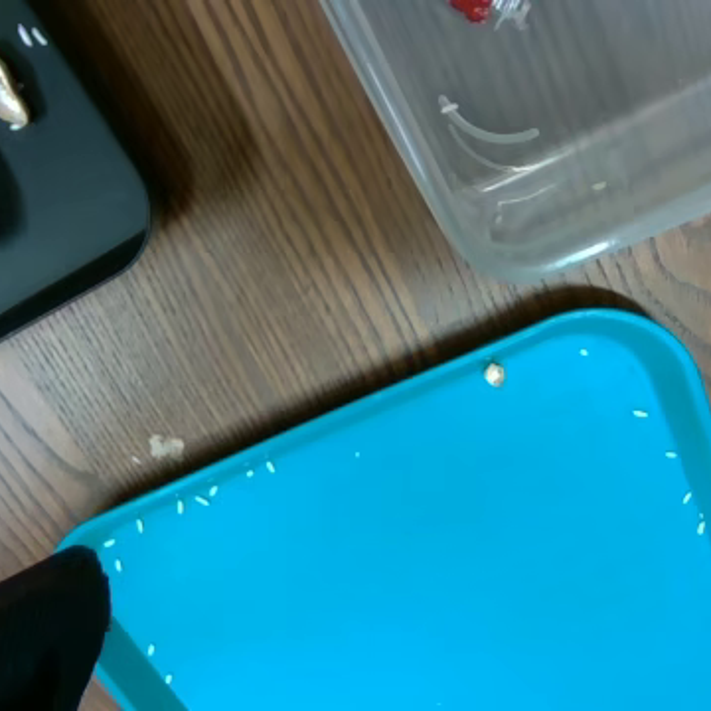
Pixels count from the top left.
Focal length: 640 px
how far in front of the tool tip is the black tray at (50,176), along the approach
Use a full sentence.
The forward distance from the fingertips along the tool axis to the black tray at (50,176) is 0.174 meters.

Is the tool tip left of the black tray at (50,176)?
no

